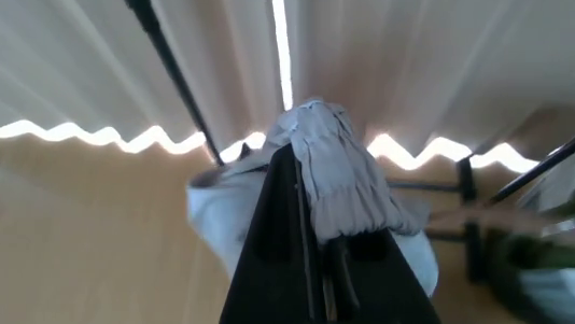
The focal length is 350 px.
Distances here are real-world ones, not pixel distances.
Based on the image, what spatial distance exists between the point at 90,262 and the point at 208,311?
44.5cm

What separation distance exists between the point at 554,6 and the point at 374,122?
50.7cm

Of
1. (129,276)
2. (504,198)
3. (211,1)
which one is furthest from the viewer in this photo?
(129,276)

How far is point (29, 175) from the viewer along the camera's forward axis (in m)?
1.308

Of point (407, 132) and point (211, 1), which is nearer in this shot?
point (211, 1)

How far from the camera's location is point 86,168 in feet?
4.276

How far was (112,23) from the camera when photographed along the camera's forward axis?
31.10 inches

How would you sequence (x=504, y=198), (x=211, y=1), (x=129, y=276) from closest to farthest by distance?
1. (x=211, y=1)
2. (x=504, y=198)
3. (x=129, y=276)

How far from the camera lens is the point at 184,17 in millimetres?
766

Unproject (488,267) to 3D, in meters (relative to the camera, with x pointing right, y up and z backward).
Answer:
(0.586, -0.309, -1.028)

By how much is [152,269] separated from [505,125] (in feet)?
3.790

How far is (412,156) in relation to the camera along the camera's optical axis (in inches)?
46.41

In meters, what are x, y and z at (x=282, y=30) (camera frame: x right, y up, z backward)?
(-0.012, 0.291, -0.787)

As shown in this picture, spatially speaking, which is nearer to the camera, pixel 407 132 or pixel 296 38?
pixel 296 38

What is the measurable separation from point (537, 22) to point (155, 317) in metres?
1.236

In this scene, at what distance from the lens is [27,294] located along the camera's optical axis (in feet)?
3.689

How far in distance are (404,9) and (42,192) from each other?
52.86 inches

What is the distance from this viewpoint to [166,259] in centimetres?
115.2

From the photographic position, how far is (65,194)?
126.9 centimetres

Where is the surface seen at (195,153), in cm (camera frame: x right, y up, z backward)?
(-34.2, 3.2, -129.8)

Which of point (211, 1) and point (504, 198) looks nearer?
point (211, 1)

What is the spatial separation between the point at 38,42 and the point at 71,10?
6.69 inches

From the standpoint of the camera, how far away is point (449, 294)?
3.398 feet
